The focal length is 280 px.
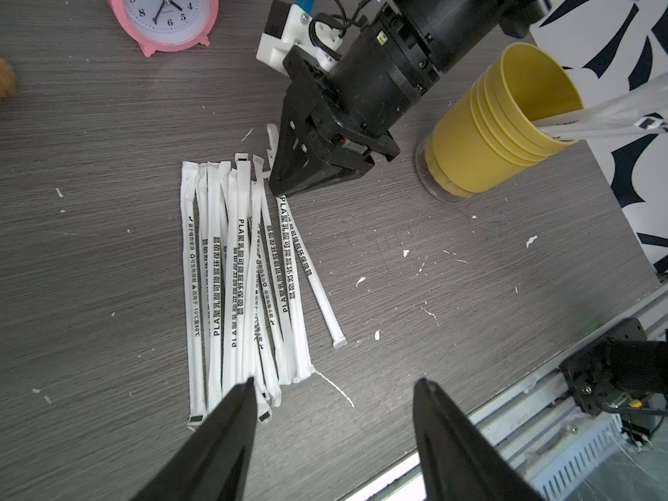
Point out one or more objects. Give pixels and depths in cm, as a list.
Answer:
- table [52, 303]: 23.4 cm
- straws [242, 282]: 27.7 cm
- storage container [499, 130]: 28.0 cm

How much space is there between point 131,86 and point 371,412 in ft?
1.38

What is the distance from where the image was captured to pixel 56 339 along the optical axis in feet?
0.75

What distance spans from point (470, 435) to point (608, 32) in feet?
2.83

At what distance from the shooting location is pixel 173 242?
27.5 cm

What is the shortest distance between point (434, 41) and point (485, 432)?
1.256ft

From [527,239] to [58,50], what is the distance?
0.64m

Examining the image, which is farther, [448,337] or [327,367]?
[448,337]

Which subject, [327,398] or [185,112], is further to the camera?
[185,112]

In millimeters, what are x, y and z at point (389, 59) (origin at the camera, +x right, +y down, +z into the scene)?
(34, -109, 167)

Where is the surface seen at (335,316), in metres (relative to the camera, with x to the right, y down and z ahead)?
(0.001, 0.068, 0.312)

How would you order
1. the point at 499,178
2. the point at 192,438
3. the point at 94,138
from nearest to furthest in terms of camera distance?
the point at 192,438
the point at 94,138
the point at 499,178

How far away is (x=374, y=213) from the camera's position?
1.188 feet

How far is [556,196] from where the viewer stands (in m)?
0.50

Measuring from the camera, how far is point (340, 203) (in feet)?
1.15

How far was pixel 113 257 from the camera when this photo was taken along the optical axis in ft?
0.84

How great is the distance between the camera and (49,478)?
0.692ft

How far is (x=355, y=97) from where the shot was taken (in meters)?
0.18
